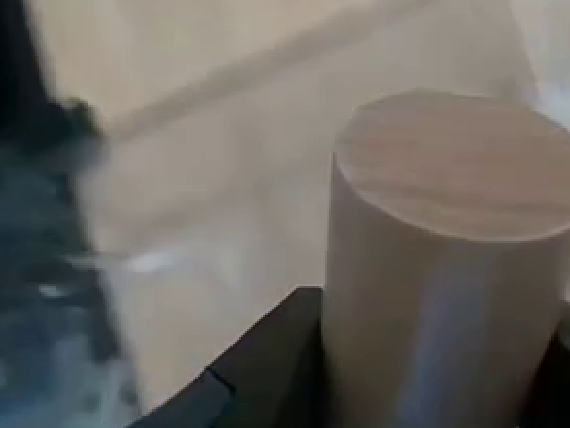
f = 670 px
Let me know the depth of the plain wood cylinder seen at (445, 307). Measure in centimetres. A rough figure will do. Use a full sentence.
The depth of the plain wood cylinder seen at (445, 307) is 7 centimetres.
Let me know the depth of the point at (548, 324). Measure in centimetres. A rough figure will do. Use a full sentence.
The depth of the point at (548, 324) is 7 centimetres.
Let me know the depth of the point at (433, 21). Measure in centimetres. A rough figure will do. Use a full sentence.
The depth of the point at (433, 21) is 20 centimetres.
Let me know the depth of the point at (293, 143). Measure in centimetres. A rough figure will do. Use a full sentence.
The depth of the point at (293, 143) is 23 centimetres.
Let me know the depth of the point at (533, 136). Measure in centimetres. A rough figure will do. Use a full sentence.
The depth of the point at (533, 136) is 8 centimetres.
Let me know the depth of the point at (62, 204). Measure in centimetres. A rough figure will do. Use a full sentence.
The depth of the point at (62, 204) is 29 centimetres.
